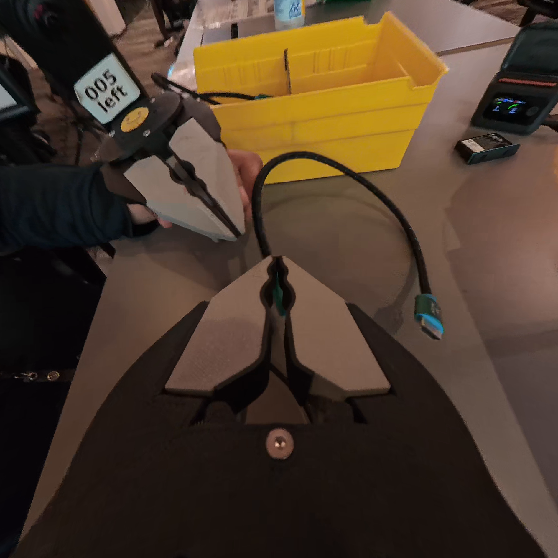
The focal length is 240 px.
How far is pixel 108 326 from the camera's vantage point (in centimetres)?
23.7

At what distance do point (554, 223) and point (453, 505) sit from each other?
0.33 m

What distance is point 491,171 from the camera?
28.7cm

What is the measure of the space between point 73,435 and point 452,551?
0.26 meters

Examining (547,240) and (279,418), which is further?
(547,240)

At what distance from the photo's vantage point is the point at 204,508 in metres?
0.04

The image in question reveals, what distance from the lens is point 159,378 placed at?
0.07m

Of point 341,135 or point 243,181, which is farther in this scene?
point 341,135

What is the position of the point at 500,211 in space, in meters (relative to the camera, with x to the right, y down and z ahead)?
(0.236, -0.071, 0.254)

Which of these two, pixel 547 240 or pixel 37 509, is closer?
pixel 37 509

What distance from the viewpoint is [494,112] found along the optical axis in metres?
0.31

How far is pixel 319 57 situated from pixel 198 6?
1.16 m

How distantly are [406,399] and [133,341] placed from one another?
0.24m

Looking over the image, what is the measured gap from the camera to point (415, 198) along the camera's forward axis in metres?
0.28

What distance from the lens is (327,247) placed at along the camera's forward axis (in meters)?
0.26

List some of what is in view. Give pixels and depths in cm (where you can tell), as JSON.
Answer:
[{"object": "lit screen", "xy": [516, 104], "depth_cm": 29.8}, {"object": "black braided HDMI cable", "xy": [347, 173]}, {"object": "grey table", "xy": [347, 242], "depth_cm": 25.7}, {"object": "free blue plug", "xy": [429, 317], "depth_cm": 16.3}, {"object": "yellow bin", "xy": [317, 129], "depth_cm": 25.9}, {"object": "small black box", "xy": [485, 149], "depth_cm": 29.3}]

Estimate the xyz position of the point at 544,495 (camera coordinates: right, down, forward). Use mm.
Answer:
(155, 127, 139)

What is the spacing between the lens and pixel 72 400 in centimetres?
20.2
